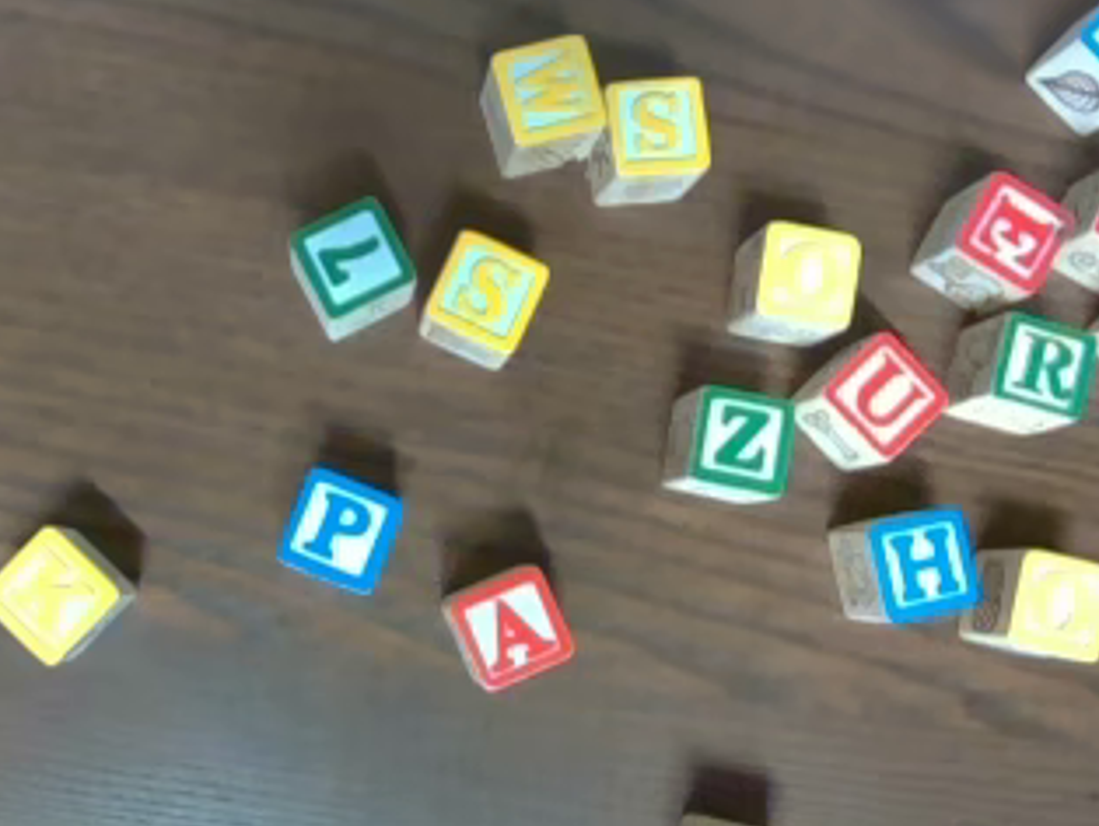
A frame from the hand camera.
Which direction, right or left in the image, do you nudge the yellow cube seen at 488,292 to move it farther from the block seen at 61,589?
Right.

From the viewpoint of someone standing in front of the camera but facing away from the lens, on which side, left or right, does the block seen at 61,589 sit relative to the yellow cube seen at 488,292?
Left.

